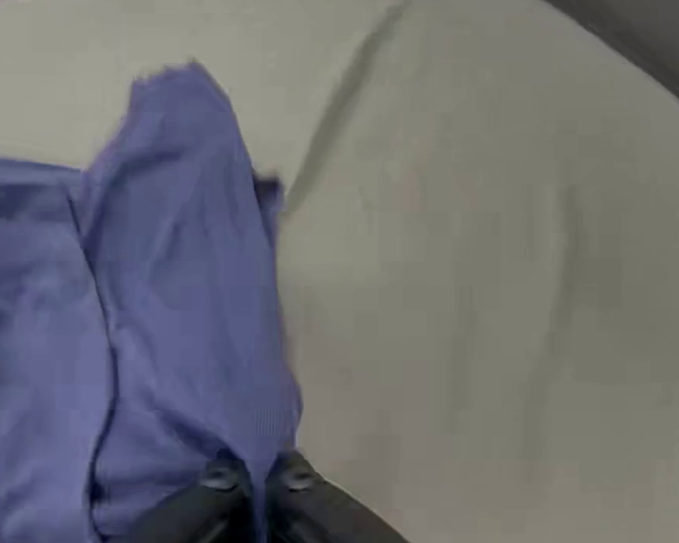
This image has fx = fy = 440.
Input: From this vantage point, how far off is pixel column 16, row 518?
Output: 0.158 meters
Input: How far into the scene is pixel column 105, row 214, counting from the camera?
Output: 0.268 meters
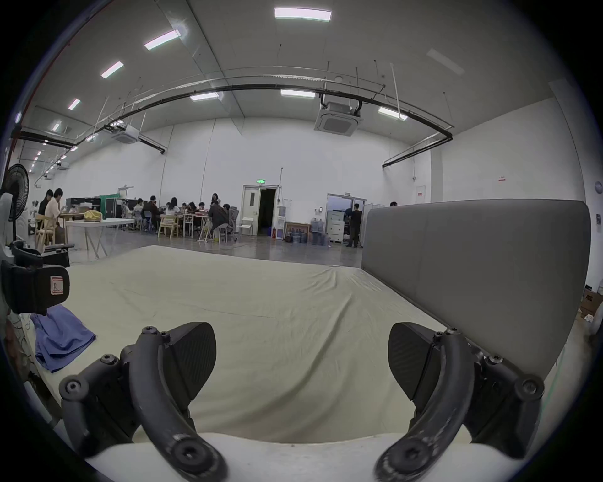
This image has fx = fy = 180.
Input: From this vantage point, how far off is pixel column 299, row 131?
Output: 6.766 meters
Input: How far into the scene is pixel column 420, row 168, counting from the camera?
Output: 6.789 meters
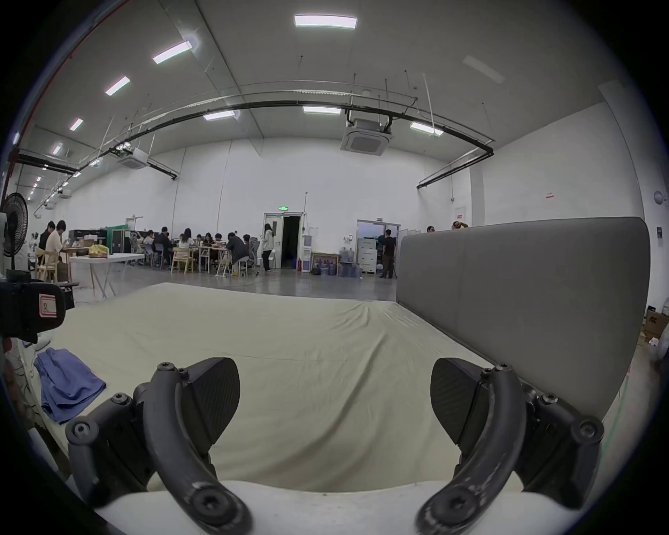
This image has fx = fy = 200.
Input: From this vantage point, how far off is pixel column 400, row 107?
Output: 4.135 meters
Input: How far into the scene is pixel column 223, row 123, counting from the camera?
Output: 5.217 meters
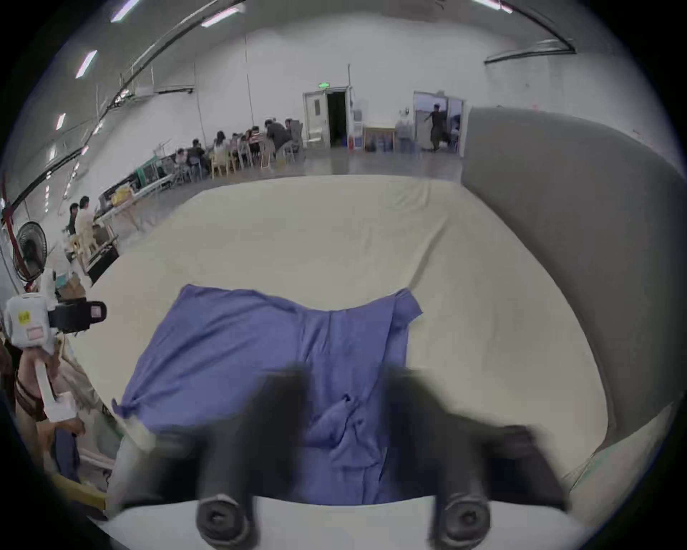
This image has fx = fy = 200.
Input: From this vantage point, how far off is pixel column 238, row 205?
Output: 0.924 meters
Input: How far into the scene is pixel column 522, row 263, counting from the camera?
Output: 0.473 meters
